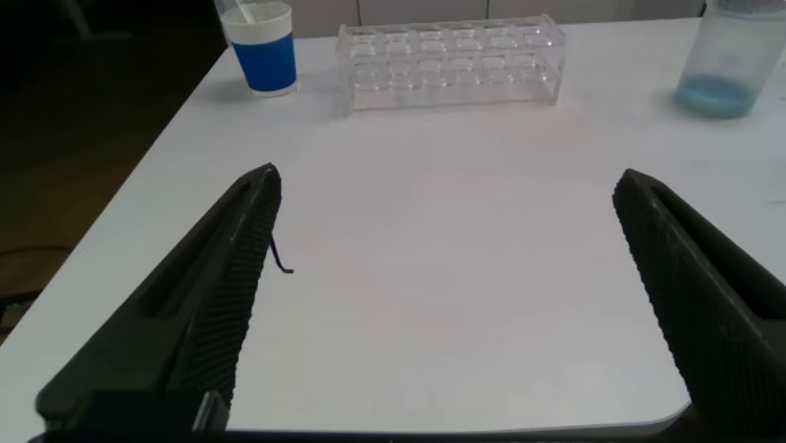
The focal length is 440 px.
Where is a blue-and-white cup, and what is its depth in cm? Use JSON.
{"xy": [261, 40], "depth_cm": 47.7}
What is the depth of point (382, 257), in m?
0.326
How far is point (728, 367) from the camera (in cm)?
7.3
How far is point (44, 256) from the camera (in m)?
1.395
